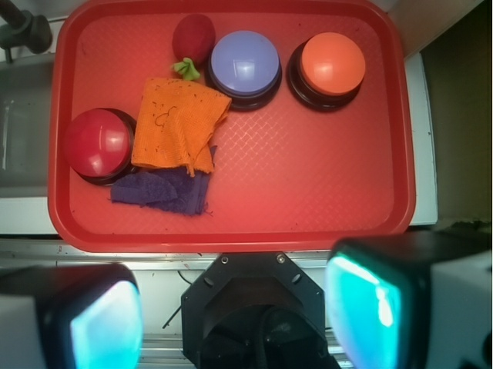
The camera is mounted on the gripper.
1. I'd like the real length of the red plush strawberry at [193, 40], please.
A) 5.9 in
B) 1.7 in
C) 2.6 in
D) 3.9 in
C
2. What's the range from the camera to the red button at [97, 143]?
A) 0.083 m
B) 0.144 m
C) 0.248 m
C
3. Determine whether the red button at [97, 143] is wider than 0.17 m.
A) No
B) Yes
A
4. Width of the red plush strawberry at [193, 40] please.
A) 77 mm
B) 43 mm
B
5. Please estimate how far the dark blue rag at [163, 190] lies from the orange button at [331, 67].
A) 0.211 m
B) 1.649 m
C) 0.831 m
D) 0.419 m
A
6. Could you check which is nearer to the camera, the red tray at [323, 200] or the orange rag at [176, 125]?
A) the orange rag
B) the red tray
A
